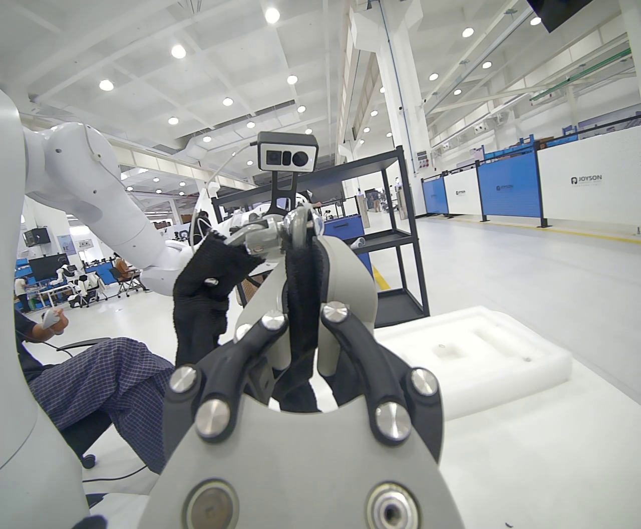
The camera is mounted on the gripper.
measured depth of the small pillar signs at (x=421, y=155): 4.32 metres
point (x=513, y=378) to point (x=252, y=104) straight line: 6.94 metres
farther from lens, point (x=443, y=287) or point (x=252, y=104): point (x=252, y=104)
